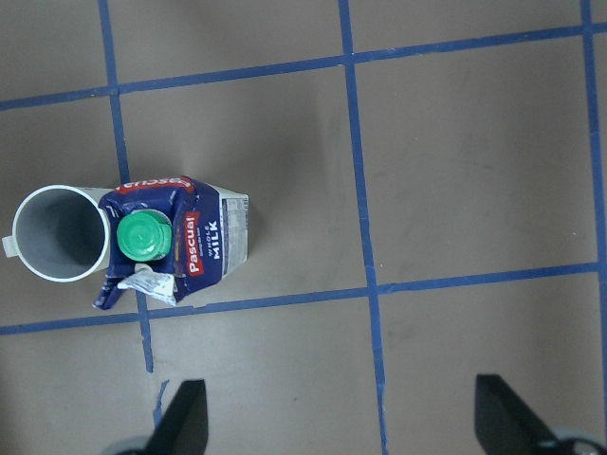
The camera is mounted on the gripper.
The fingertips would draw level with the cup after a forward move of 27.0 cm.
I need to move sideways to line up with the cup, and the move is 25.1 cm to the left.
